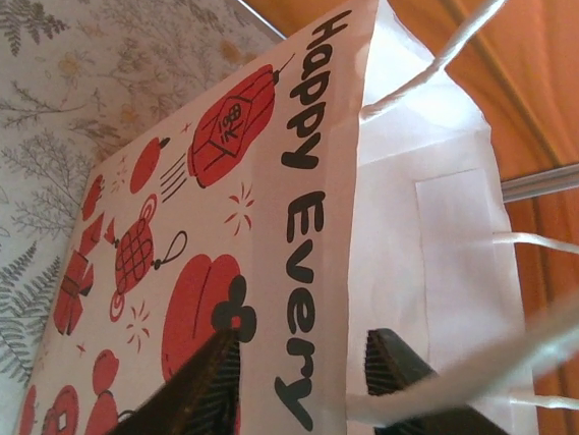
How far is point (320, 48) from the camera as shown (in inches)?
5.34

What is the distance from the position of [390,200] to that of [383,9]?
121mm

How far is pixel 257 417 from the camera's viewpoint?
0.112 metres

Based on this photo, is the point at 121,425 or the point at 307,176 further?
the point at 307,176

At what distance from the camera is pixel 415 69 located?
16.5 centimetres

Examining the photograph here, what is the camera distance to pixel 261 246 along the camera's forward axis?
129 millimetres

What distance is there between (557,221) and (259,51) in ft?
2.229

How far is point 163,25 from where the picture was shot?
0.394 meters

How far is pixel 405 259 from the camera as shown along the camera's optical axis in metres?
0.222

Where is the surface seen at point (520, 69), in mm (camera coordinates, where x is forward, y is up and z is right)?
(577, 221, 346)

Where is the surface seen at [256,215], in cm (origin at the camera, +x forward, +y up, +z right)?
(13.5, 0.1, -1.1)

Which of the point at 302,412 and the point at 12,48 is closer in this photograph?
the point at 302,412

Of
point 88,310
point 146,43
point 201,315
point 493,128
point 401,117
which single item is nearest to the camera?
point 201,315

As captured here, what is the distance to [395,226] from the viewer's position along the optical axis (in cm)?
23.0

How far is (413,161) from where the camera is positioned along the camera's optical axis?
227 millimetres

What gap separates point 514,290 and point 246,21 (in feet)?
1.433

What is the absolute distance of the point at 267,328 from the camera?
118 millimetres

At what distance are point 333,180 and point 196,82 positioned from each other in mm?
345

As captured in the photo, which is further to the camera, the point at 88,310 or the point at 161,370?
the point at 88,310

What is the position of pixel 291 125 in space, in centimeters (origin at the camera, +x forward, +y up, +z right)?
(13.3, 3.1, 0.1)

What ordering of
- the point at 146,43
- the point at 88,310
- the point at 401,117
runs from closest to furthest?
the point at 401,117
the point at 88,310
the point at 146,43

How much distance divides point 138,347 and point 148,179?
89 mm

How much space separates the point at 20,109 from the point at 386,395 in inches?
12.72
